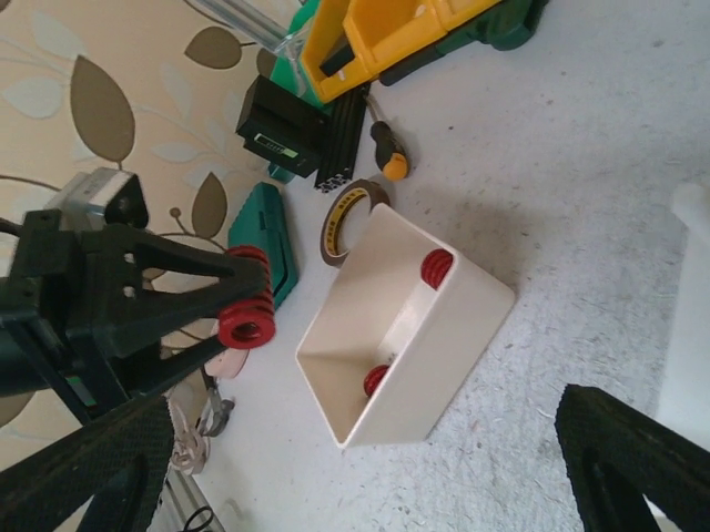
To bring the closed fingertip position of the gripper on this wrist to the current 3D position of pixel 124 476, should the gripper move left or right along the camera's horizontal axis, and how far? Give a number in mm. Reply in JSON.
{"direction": "left", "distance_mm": 45}

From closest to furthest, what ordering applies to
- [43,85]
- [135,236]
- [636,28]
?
[135,236]
[636,28]
[43,85]

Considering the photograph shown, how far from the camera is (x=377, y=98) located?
54.3 centimetres

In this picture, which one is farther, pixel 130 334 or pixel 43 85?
pixel 43 85

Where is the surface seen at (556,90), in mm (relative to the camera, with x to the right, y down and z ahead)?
(152, -129, 317)

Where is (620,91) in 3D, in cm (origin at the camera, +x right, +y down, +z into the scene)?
(17.3, -11.1, 27.5)

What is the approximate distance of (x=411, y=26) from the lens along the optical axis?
1.442ft

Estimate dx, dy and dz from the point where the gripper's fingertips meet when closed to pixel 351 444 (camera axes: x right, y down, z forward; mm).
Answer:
(-1, 80, 173)

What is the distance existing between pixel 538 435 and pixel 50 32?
758 millimetres

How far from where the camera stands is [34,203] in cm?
58.7

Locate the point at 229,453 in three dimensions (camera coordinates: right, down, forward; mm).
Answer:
(-159, 246, 556)

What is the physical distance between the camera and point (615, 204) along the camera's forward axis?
0.253 meters

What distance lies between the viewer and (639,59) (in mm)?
272

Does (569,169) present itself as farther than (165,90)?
No

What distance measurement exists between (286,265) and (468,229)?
280 millimetres

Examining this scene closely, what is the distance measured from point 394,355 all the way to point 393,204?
0.523ft

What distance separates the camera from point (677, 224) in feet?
0.732

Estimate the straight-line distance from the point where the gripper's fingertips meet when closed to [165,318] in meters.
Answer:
0.120

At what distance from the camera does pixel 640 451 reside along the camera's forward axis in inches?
2.62

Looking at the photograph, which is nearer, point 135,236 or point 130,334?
point 130,334

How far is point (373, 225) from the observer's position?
13.04 inches

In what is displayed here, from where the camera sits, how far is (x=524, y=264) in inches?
11.47

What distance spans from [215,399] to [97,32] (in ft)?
1.855

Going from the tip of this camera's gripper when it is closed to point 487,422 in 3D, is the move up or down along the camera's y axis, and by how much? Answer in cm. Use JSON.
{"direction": "down", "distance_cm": 6.9}

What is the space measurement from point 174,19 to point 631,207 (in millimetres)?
721

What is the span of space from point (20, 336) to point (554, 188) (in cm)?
30.5

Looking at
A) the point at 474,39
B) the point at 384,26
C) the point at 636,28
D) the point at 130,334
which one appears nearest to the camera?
the point at 130,334
